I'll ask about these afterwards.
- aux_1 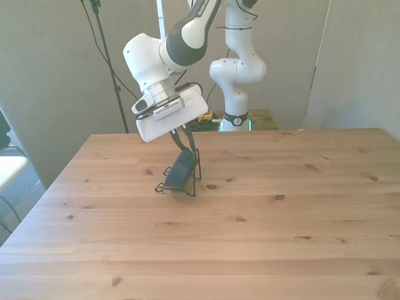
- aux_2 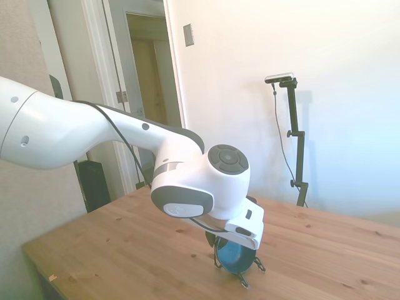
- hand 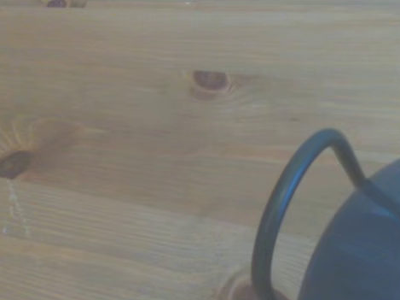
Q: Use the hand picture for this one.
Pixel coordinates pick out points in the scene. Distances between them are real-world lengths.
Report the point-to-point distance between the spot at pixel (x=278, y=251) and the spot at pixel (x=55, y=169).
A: 0.156 m
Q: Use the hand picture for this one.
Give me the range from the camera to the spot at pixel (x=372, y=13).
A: 0.309 m
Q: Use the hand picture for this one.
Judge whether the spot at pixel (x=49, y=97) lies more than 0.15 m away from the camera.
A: yes
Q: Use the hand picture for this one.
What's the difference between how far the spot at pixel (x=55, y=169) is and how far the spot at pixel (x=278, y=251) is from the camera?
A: 0.078 m
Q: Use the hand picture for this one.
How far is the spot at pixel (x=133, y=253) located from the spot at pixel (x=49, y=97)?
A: 0.141 m
